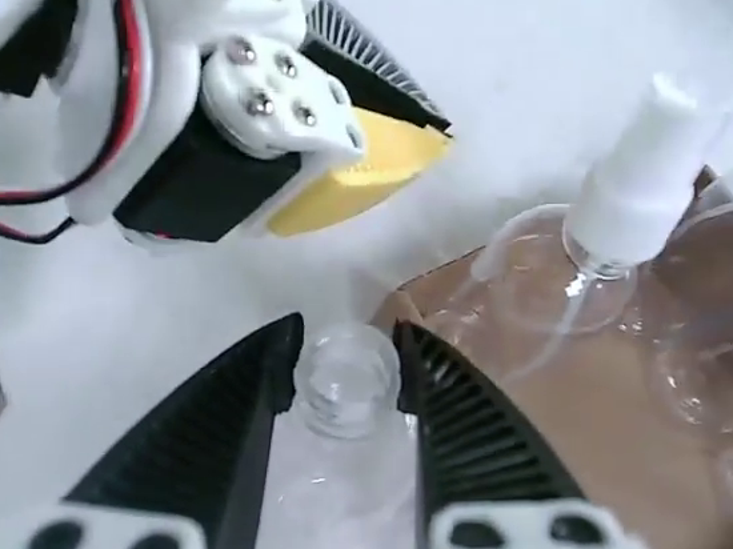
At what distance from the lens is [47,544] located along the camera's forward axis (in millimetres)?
72

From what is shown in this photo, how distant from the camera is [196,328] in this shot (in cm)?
22.8

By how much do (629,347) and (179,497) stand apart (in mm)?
223

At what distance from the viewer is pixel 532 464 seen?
0.306ft

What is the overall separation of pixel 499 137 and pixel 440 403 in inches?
8.64

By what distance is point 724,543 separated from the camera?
23.2 cm

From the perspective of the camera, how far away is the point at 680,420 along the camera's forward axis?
251 millimetres

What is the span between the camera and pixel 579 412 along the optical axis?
0.244 meters

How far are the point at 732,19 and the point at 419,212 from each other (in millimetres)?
271

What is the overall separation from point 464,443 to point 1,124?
239mm

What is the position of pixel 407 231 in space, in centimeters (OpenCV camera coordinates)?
(1.8, -1.9, 26.8)

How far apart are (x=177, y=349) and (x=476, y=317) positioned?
4.65 inches

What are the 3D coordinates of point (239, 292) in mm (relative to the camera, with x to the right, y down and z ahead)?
(-51, 7, 240)

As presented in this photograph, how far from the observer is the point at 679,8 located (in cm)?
37.6

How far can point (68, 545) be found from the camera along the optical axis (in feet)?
0.235

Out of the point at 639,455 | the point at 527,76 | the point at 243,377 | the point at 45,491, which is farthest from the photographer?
the point at 527,76

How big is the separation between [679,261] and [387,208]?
0.127 metres

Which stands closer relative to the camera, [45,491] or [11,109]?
[45,491]

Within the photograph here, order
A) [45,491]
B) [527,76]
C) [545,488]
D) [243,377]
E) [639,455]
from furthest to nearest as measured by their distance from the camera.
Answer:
[527,76] > [639,455] > [45,491] > [243,377] > [545,488]

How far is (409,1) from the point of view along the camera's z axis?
33.1 cm

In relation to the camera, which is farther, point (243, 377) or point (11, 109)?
point (11, 109)

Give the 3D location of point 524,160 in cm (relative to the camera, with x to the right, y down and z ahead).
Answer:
(7.8, -5.7, 29.9)

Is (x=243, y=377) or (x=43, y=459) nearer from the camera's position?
(x=243, y=377)
